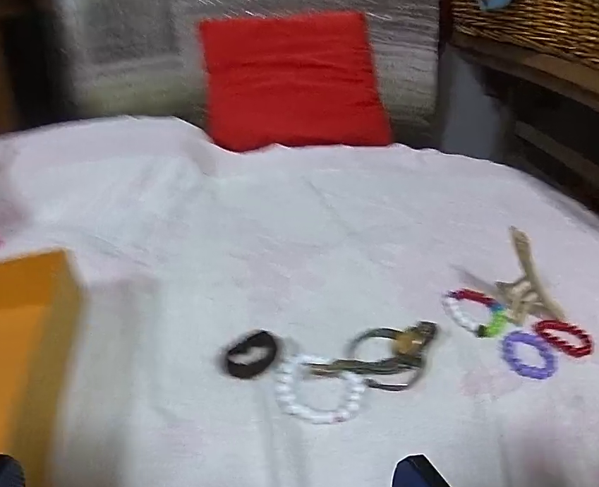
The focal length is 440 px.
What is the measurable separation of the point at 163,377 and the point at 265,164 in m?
0.48

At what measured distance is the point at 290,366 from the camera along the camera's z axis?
0.32 meters

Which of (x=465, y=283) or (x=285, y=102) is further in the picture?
(x=285, y=102)

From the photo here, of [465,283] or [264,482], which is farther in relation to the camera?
[465,283]

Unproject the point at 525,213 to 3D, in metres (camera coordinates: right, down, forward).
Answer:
(0.355, -0.063, 0.614)

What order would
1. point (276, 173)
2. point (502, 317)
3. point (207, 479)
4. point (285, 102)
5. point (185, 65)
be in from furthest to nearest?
point (185, 65) → point (285, 102) → point (276, 173) → point (502, 317) → point (207, 479)

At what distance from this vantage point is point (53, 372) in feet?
0.89

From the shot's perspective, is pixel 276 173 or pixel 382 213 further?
pixel 276 173

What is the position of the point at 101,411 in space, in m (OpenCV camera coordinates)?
(-0.142, 0.121, 0.274)

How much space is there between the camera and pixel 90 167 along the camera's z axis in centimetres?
64.1

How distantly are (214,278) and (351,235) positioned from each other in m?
0.17

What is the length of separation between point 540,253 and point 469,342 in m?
0.24

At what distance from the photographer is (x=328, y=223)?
52.5 centimetres

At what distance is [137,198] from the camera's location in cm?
60.7

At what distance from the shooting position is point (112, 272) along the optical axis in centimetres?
42.7

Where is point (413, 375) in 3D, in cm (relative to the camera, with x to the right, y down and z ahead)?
(9.2, 9.7, 31.9)

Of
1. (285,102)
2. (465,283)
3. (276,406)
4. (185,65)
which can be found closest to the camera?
(276,406)

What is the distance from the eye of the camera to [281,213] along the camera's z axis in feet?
1.81

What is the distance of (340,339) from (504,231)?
13.10 inches

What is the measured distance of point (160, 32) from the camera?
983mm

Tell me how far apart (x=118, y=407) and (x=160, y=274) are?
172mm

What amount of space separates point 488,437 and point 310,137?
0.74 meters

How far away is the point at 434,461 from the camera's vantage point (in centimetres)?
25.5
